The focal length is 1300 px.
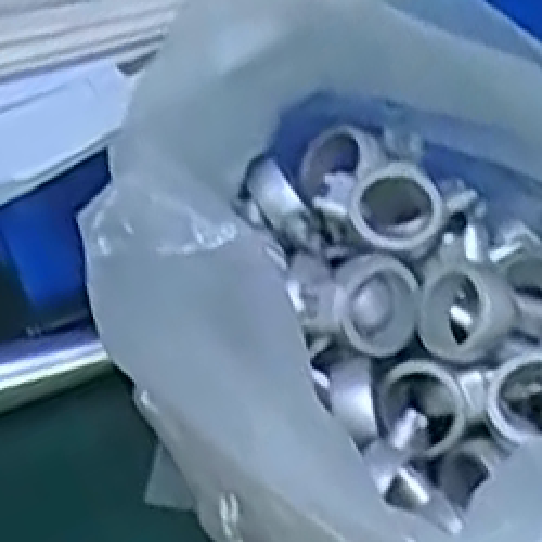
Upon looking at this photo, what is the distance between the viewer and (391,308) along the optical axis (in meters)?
0.348

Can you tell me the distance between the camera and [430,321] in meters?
0.334

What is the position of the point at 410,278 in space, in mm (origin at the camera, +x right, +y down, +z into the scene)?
(37, 2, 341)

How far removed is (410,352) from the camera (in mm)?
337

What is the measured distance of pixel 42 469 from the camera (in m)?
0.412

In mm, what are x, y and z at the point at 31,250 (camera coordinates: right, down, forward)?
(-74, -6, 403)

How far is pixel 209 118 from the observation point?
0.340m

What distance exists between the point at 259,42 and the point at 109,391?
12.4 centimetres

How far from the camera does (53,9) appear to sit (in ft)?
1.224

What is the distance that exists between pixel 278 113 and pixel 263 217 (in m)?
0.029

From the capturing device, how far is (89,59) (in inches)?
14.38

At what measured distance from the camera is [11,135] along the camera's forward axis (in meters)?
0.357

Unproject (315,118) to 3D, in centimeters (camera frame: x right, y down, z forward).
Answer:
(1.3, -4.3, 37.3)

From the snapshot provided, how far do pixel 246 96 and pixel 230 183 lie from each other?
2.3 centimetres

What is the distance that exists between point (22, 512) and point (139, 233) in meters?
0.147

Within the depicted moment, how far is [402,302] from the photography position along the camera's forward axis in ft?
1.130
